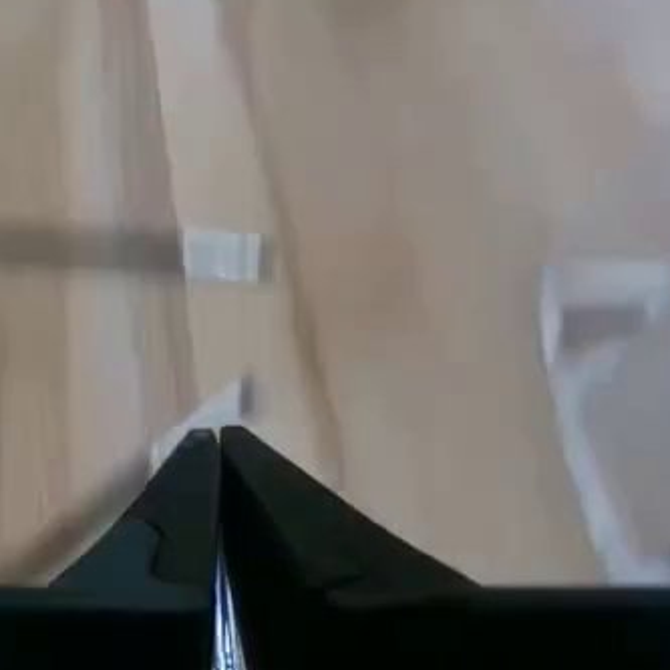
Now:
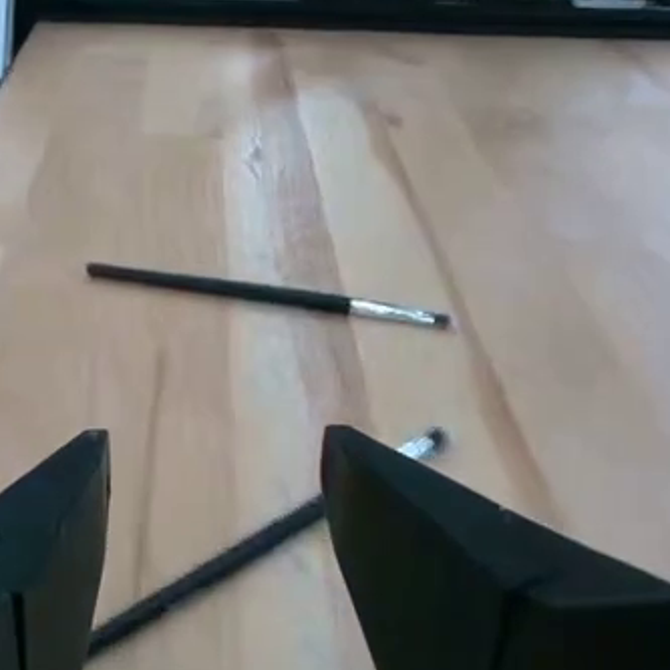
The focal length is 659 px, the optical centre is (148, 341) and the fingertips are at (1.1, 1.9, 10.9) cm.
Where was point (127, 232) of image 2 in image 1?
out of view
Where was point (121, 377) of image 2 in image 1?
out of view
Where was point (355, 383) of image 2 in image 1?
[181, 339]
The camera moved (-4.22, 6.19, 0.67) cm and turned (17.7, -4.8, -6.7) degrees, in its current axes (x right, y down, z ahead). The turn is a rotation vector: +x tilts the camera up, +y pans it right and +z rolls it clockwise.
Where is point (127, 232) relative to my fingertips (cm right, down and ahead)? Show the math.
Same point in image 1: out of view, so can't triangulate
Estimated depth ≈ 28.8 cm
Right of the camera = (x - centre x) × depth / focal length = (127 - 148) × 28.8 / 659 = -0.9 cm
Down from the camera = (y - centre y) × depth / focal length = (232 - 341) × 28.8 / 659 = -4.8 cm
Offset = (right, down, depth) - fingertips = (-0.9, -4.8, 28.8) - (1.1, 1.9, 10.9) = (-2.0, -6.7, 17.9) cm
Between the fingers? no
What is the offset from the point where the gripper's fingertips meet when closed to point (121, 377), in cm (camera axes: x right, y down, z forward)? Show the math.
Same point in image 1: out of view, so can't triangulate
Estimated depth ≈ 22.5 cm
Right of the camera = (x - centre x) × depth / focal length = (121 - 148) × 22.5 / 659 = -0.9 cm
Down from the camera = (y - centre y) × depth / focal length = (377 - 341) × 22.5 / 659 = 1.2 cm
Offset = (right, down, depth) - fingertips = (-0.9, 1.2, 22.5) - (1.1, 1.9, 10.9) = (-2.0, -0.7, 11.6) cm
Between the fingers? no
